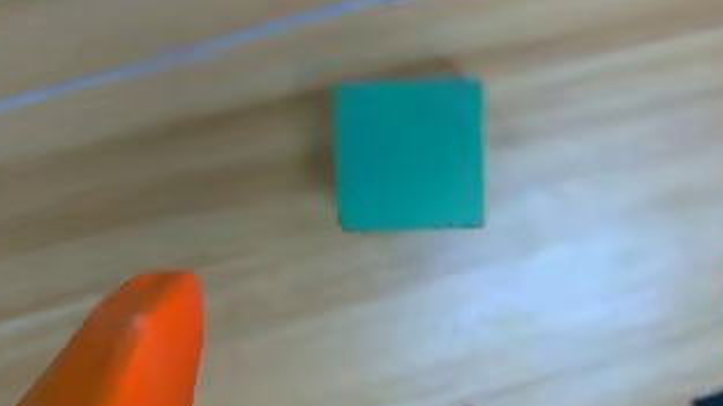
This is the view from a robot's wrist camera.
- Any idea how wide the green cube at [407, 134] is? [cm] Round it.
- approximately 4 centimetres
